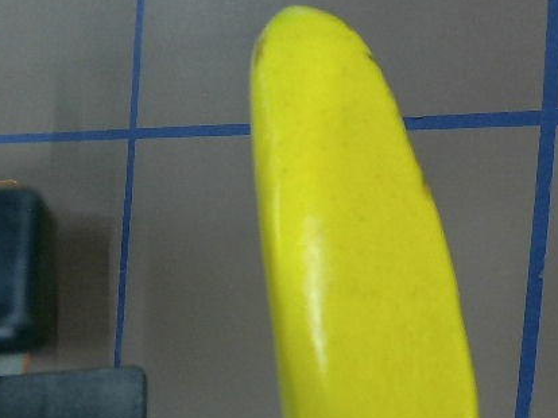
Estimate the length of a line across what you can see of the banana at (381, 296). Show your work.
True size ≈ 3.6 cm
Edge pixels: (271, 310), (456, 288)
Apparent size = √((456 - 271)² + (310 - 288)²) = 186 px
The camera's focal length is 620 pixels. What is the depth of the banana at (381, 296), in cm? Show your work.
Depth = focal length × true size / apparent size = 620 × 3.6 / 186 = 12.0 cm
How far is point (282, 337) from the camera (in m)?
0.12
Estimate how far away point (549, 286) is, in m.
0.41
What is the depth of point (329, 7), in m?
0.50
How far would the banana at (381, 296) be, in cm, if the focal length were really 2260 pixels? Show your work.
Depth = focal length × true size / apparent size = 2260 × 3.6 / 186 = 43.7 cm
